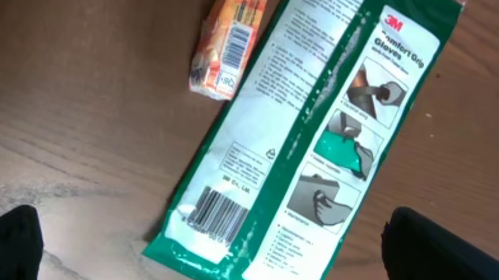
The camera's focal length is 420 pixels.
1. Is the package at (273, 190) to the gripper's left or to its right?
Right.
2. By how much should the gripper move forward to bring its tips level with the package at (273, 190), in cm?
17cm.
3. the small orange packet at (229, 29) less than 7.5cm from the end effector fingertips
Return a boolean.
False
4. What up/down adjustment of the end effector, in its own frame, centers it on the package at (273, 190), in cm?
Down: 14cm.
